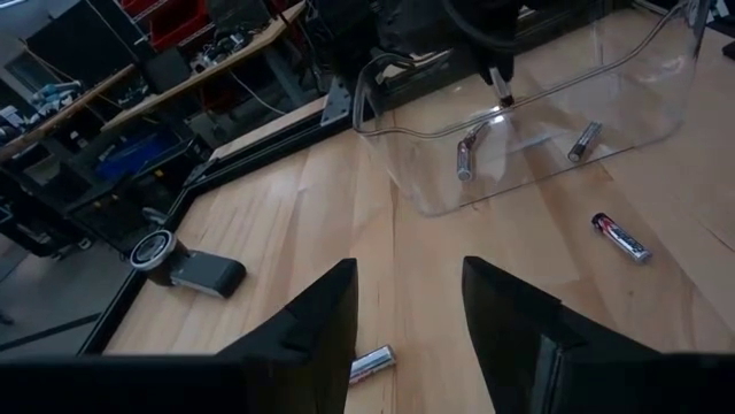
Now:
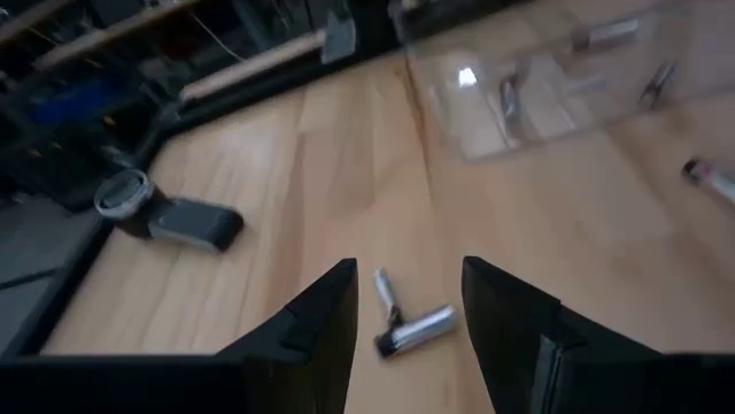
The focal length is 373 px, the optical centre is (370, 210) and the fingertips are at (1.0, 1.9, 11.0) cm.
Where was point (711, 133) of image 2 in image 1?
[620, 190]
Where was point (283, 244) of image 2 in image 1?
[274, 291]
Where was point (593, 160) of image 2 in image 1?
[524, 214]
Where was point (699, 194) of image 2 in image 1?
[605, 243]
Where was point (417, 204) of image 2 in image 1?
[382, 254]
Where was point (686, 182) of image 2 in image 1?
[595, 232]
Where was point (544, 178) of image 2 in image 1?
[484, 231]
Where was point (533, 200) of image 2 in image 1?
[472, 250]
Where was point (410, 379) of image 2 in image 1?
[359, 406]
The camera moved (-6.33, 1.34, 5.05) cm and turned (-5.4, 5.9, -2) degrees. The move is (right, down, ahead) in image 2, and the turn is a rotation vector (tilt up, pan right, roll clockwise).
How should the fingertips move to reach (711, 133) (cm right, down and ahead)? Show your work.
Match in image 1: (620, 190)
Lens distortion: small
Corrected for the turn = (620, 190) rotated by (5.4, -5.9, 2) degrees = (571, 164)
Shift in x = 571 - 711 = -140 px
Pixels from centre = 571 - 370 = 201 px
Depth = (focal length · move right - pixels from centre · move ahead) / shift = (373 · (-6.33) - 201 · 5.05) / (-140) = (-2361.09 - 1015.05) / (-140) = -3376.14 / (-140) = 24.1 cm
Right of the camera ≈ 22.4 cm
Down from the camera ≈ -5.0 cm
From the fingertips = (right, down, depth) - fingertips = (22.4, -5.0, 24.1) - (1.0, 1.9, 11.0) = (21.4, -6.9, 13.1) cm
Would the fingertips close on that exact spot? no
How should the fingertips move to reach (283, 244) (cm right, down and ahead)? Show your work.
Match in image 1: (274, 291)
Lens distortion: small
Corrected for the turn = (274, 291) rotated by (5.4, -5.9, 2) degrees = (231, 253)
Shift in x = 231 - 283 = -52 px
Pixels from centre = 231 - 370 = -139 px
Depth = (focal length · move right - pixels from centre · move ahead) / shift = (373 · (-6.33) - (-139) · 5.05) / (-52) = (-2361.09 - (-701.95)) / (-52) = -1659.14 / (-52) = 31.9 cm
Right of the camera = (x - centre x) · depth / focal length = (283 - 370) · 31.9 / 373 = -7.4 cm
Down from the camera = (y - centre y) · depth / focal length = (244 - 210) · 31.9 / 373 = 2.9 cm
From the fingertips = (right, down, depth) - fingertips = (-7.4, 2.9, 31.9) - (1.0, 1.9, 11.0) = (-8.4, 1.0, 20.9) cm
Would the fingertips close on that exact spot? no
